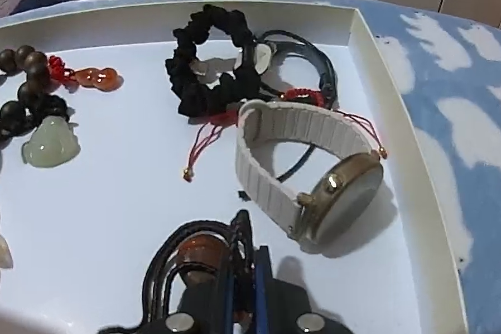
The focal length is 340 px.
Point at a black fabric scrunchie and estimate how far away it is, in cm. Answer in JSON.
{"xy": [200, 101], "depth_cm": 18.9}
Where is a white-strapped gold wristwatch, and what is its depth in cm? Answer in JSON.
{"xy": [320, 214], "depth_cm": 12.6}
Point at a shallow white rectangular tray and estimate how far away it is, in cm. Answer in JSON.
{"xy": [85, 224], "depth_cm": 15.7}
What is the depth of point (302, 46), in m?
0.231
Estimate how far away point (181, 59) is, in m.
0.199
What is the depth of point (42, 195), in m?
0.166
